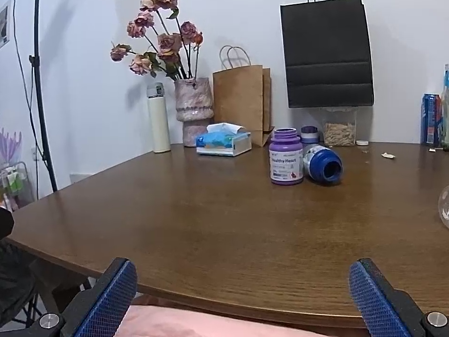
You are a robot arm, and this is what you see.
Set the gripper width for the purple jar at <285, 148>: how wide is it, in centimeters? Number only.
6
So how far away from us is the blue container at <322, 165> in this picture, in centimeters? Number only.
49
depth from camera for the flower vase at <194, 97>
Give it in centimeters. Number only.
93
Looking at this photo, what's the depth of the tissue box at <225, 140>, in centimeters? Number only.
79
